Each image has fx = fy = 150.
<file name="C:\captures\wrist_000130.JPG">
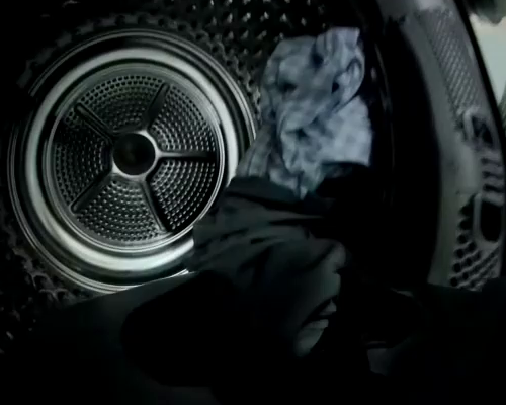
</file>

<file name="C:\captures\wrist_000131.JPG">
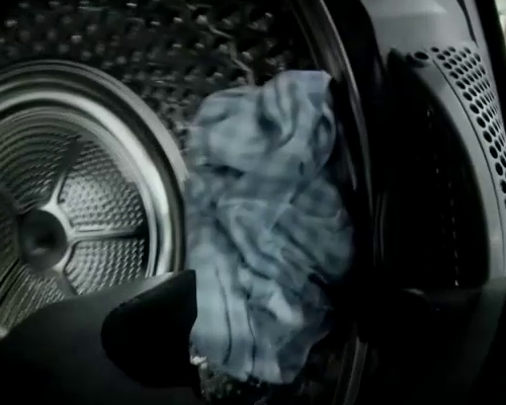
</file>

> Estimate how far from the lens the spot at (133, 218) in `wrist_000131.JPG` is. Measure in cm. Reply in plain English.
The z-distance from the camera to the spot at (133, 218) in `wrist_000131.JPG` is 26.1 centimetres.
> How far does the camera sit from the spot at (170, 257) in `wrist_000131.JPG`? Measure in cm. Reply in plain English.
Measured from the camera, the spot at (170, 257) in `wrist_000131.JPG` is 28.3 centimetres away.
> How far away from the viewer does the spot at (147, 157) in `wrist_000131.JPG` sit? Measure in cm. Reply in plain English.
In camera coordinates, the spot at (147, 157) in `wrist_000131.JPG` has a depth of 26.4 centimetres.
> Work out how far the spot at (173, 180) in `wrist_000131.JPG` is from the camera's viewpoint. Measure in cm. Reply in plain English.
The camera sees the spot at (173, 180) in `wrist_000131.JPG` at a depth of 28.3 centimetres.
